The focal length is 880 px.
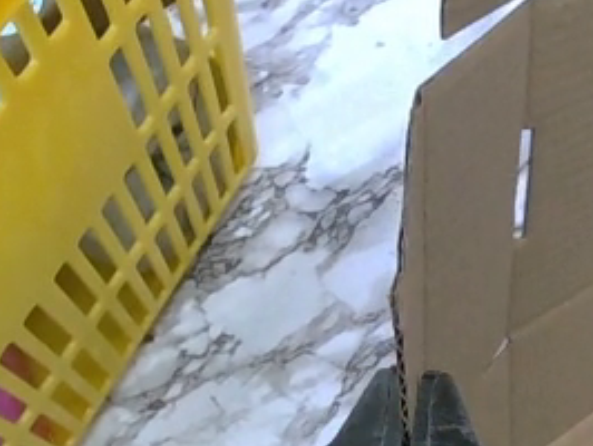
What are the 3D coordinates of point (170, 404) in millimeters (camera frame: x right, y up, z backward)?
(-56, -84, -411)

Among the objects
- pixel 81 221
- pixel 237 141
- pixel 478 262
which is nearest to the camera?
pixel 478 262

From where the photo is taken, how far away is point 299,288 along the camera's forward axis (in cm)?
42.6

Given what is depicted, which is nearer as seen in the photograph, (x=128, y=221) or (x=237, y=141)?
(x=128, y=221)

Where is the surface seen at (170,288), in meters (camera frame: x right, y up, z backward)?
(-0.057, -0.031, -0.420)

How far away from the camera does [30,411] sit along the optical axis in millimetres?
347

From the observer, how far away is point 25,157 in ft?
0.916

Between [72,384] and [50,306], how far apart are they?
0.054 metres

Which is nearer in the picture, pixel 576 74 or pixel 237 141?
pixel 576 74

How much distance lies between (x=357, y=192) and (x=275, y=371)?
0.326ft

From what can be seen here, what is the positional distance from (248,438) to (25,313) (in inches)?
4.94

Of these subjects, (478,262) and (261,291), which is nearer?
(478,262)

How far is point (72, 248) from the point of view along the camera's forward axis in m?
0.326

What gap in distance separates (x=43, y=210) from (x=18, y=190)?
18 millimetres

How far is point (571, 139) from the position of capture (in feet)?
0.596

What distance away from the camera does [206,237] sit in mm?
433

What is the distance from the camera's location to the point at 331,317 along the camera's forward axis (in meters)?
0.416

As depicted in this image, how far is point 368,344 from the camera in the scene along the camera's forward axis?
0.407 m

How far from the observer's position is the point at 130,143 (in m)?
0.331

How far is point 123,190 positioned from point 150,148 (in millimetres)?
23

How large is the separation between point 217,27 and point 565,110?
20.3 centimetres

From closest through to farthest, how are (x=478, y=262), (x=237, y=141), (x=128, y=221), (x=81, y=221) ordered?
(x=478, y=262), (x=81, y=221), (x=128, y=221), (x=237, y=141)

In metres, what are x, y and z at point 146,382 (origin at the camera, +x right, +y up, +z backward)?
(-0.068, -0.074, -0.419)
